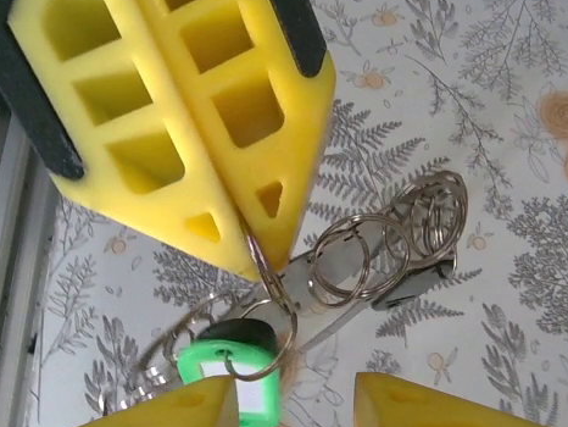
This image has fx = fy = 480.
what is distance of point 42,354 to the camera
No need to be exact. 0.24m.
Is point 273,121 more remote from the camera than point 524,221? No.
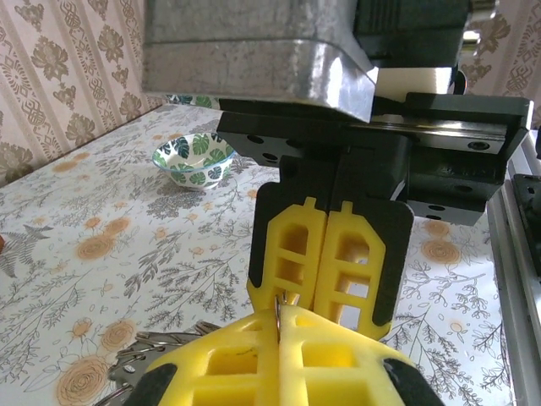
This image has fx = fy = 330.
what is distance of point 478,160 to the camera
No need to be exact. 0.11m.
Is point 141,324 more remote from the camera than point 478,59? No.
